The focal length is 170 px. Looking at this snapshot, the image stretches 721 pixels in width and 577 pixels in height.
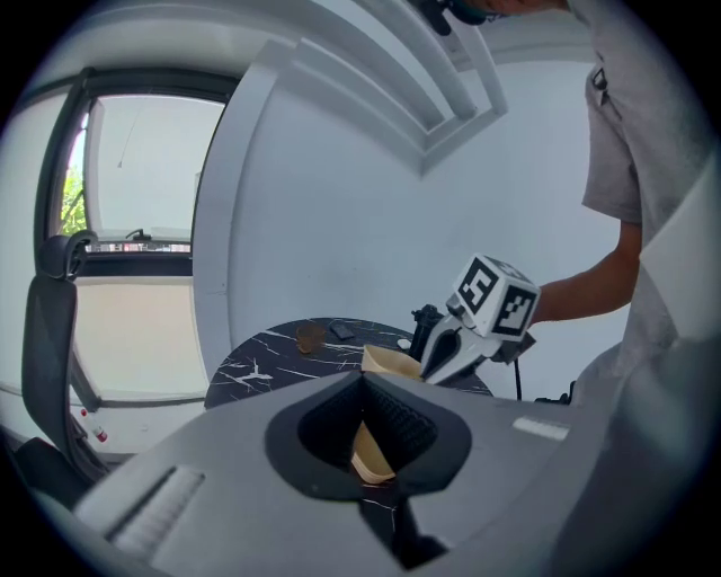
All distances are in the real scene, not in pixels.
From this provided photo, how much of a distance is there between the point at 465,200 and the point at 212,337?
1279 mm

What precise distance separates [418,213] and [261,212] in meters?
0.88

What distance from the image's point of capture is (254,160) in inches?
16.67

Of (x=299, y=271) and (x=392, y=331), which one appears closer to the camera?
(x=299, y=271)

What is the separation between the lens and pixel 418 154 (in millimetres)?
892

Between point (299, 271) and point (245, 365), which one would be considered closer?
point (245, 365)

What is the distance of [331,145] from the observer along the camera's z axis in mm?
567

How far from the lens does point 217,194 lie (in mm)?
367

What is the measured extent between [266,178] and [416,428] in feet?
2.24

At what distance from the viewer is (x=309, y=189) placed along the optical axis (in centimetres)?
57.8

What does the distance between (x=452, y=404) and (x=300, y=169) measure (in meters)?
0.72

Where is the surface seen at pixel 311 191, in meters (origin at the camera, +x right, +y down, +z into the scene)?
(-0.182, -0.370, 0.584)

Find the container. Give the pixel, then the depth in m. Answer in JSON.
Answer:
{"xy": [389, 362], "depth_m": 0.340}

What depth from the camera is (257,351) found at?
45.6 cm

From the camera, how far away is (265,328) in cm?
61.5

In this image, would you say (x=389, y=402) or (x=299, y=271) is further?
(x=299, y=271)

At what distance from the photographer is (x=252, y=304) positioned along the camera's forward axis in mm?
564

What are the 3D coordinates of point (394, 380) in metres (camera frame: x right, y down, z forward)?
(0.021, 0.056, 0.094)
